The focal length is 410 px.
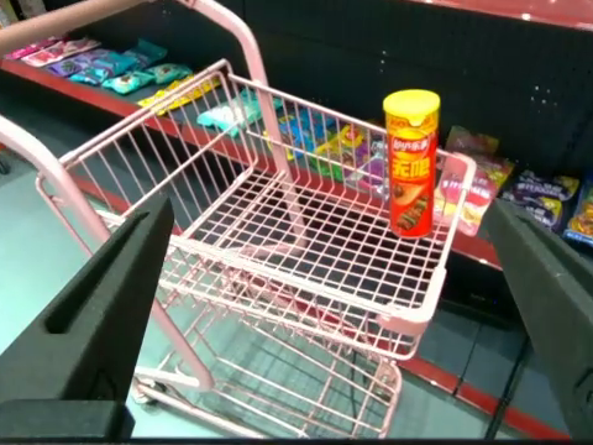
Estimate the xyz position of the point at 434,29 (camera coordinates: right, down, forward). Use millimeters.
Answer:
(294, -411, 852)

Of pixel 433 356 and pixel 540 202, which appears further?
pixel 433 356

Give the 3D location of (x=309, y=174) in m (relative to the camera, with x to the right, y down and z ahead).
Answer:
(0.031, -0.104, 0.897)

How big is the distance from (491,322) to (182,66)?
1.186 m

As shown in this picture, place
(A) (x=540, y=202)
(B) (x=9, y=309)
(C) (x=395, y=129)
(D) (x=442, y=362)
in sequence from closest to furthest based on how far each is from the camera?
(C) (x=395, y=129), (A) (x=540, y=202), (D) (x=442, y=362), (B) (x=9, y=309)

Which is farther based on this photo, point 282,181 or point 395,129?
point 282,181

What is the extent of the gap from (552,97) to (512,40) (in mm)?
144

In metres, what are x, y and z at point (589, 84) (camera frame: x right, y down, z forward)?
(0.566, -0.265, 0.761)

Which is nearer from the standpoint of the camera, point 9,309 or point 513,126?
point 513,126

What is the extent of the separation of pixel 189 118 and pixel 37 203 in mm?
995

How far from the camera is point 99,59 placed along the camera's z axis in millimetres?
1324

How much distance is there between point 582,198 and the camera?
783 millimetres

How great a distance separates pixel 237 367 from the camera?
3.492 ft

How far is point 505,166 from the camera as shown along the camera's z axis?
2.928ft

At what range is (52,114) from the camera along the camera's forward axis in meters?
1.988

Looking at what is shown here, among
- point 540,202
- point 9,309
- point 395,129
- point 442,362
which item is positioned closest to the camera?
point 395,129

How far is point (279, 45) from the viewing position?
1.086 meters

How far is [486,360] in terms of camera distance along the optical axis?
998mm

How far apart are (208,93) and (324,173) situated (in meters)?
0.490

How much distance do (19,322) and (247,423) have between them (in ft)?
2.751

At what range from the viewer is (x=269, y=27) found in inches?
42.08

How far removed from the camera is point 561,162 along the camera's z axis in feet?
2.873

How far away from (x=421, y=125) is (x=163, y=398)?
87.5 cm
